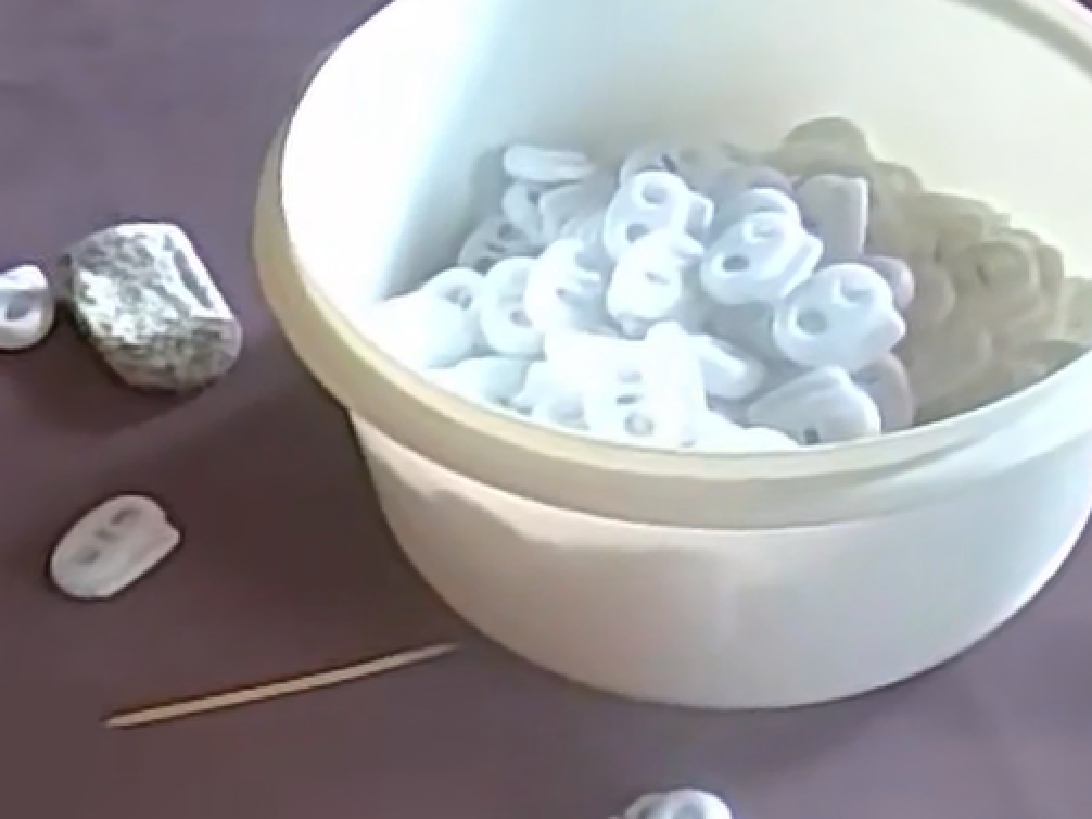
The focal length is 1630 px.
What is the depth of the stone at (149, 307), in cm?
35.2
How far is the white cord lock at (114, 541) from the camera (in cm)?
30.7
